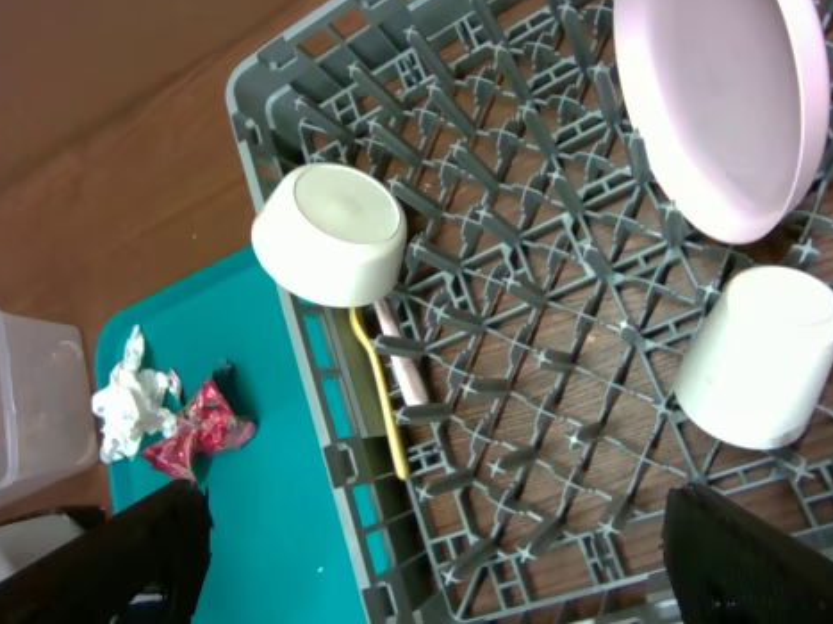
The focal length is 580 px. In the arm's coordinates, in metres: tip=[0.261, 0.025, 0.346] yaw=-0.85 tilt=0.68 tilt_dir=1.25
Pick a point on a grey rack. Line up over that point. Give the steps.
Grey rack: pixel (443, 82)
Spot straight below the gripper: (620, 417)
Offset right in the picture ≈ -0.132 m
Offset up in the picture ≈ 0.273 m
Picture right, in the arm's axes = (cos(yaw), sin(yaw)) = (cos(-0.85), sin(-0.85)) = (0.660, -0.751)
Picture up, in the arm's axes = (-sin(yaw), cos(yaw)) = (0.751, 0.660)
Move = offset right × picture right + offset up × picture up = -0.132 × (0.660, -0.751) + 0.273 × (0.751, 0.660) = (0.118, 0.279) m
New position = tip + move = (0.261, 0.025) + (0.118, 0.279) = (0.379, 0.304) m
Length of the move = √(0.118² + 0.279²) = 0.303 m
Lined up to begin with (within 0.02 m)? 0.303 ≥ 0.02, so no
